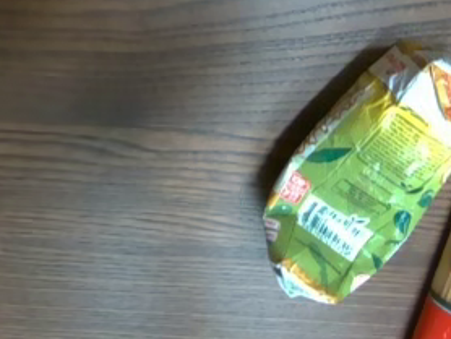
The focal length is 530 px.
Length of the green packet (longest side) in centimetres? No need to be exact. Return JSON.
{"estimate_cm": 14}
Width of the green packet please. I need it in centimetres. No need to be exact. Return JSON.
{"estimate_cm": 7}
How much distance separates the camera from the green packet in centimetres? No need to be exact. Return JSON.
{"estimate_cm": 25}
